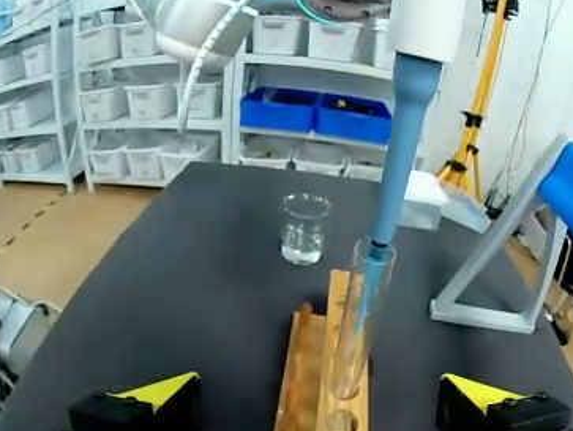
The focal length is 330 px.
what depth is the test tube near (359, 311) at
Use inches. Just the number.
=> 6.2
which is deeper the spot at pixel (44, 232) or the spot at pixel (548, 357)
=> spot at pixel (44, 232)
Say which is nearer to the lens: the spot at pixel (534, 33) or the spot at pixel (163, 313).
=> spot at pixel (163, 313)
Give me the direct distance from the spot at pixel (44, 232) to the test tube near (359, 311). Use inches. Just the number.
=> 92.2
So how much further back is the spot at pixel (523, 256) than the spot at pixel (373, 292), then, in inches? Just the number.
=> 70.0
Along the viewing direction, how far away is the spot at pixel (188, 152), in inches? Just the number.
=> 80.7
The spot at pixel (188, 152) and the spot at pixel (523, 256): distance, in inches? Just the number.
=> 94.4
